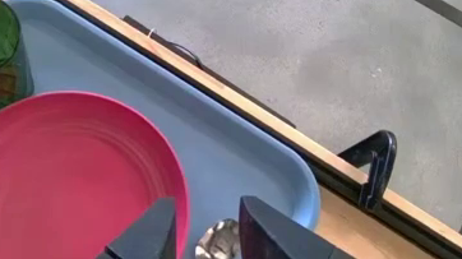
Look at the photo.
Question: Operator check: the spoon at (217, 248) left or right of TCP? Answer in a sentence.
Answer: The spoon at (217, 248) is positioned to the gripper's right.

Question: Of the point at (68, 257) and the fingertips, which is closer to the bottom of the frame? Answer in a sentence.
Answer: The point at (68, 257) is nearer the bottom of the frame than the fingertips.

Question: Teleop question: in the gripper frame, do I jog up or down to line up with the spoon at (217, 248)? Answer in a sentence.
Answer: In the gripper's frame, the vertical direction toward the spoon at (217, 248) is down.

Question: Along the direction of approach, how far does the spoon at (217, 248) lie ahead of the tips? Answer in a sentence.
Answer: To be level with the spoon at (217, 248), the gripper must still advance 27.0 cm.

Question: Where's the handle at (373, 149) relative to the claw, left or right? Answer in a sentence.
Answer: To center on the handle at (373, 149), the arm must translate right.

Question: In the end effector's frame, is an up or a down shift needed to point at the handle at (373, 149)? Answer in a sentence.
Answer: To aim directly at the handle at (373, 149), the end effector must shift, in its own frame, down.

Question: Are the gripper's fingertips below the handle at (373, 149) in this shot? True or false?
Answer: True.

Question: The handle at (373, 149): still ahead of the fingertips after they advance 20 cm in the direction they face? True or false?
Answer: True.

